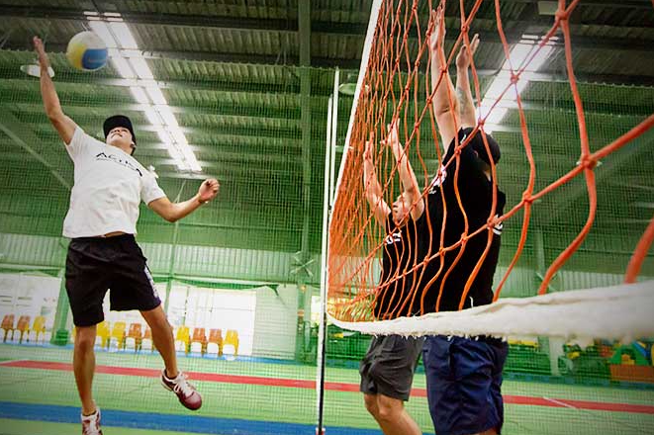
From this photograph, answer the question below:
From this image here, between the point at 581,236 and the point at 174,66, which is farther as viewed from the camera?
the point at 174,66

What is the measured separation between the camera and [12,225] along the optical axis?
9.59 meters

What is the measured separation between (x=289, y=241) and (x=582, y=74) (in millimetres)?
5649

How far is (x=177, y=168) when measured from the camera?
361 inches

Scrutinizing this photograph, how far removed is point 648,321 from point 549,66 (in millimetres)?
7395

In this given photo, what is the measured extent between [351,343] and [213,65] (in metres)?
5.78

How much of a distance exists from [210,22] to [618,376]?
10.2m

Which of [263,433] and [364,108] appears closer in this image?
[364,108]

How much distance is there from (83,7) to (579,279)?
1087 centimetres

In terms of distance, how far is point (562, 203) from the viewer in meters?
9.36

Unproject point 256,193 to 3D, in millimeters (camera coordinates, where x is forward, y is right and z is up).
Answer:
(7523, -1196, 411)

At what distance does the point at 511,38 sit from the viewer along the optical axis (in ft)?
19.5

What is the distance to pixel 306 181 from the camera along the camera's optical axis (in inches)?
297

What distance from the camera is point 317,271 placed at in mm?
10841

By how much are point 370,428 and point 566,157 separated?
5997 millimetres

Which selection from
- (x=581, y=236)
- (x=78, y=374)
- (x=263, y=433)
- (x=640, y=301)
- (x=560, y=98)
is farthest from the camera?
(x=560, y=98)

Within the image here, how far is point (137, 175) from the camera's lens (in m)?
2.68

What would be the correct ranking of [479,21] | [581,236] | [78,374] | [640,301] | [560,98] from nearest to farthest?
1. [640,301]
2. [581,236]
3. [78,374]
4. [479,21]
5. [560,98]

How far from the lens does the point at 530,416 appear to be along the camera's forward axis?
5.35 meters

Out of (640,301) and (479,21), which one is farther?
(479,21)

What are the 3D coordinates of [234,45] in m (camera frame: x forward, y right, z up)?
(6.82, -1.42, 2.64)

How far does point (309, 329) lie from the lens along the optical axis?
373 inches

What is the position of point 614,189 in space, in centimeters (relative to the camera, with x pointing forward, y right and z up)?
(844, 540, 53)
